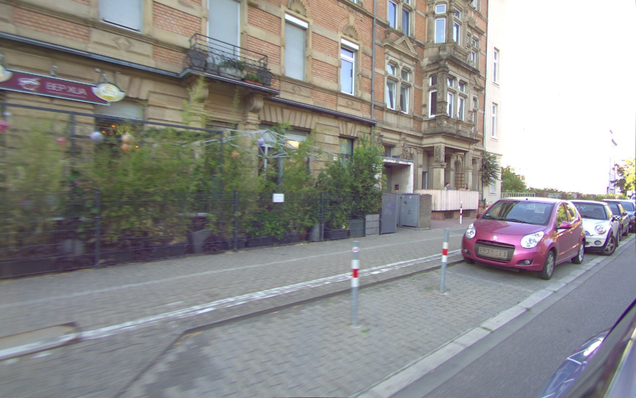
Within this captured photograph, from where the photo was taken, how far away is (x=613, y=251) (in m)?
8.84

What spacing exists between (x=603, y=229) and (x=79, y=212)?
12.1m

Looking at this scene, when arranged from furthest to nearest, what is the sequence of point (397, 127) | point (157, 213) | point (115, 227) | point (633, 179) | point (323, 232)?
point (633, 179) > point (397, 127) > point (323, 232) > point (157, 213) > point (115, 227)

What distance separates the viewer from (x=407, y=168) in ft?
53.4

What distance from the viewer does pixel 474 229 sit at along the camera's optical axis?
23.1 ft

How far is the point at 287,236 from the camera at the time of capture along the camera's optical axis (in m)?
8.19

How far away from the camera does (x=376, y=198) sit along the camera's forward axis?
10121 mm

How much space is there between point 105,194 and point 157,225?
3.22 feet

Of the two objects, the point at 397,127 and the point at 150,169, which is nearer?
the point at 150,169

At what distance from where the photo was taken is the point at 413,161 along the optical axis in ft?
52.8

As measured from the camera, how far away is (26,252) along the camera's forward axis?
4929 mm

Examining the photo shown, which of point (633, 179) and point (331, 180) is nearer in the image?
point (331, 180)

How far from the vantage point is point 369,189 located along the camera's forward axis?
391 inches

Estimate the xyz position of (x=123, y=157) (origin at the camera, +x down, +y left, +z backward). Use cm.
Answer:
(-66, 342, -593)

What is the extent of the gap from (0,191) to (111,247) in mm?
1675

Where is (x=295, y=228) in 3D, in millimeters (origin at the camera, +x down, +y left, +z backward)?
(824, 459, -8470)

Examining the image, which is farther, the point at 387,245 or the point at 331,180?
the point at 331,180

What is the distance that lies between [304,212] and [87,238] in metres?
4.80

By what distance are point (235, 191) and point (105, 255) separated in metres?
2.61

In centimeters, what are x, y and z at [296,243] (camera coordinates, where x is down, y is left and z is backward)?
(116, 41, -817)

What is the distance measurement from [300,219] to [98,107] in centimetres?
587

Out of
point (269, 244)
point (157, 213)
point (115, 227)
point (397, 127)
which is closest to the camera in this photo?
point (115, 227)

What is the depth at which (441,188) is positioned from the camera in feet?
52.4
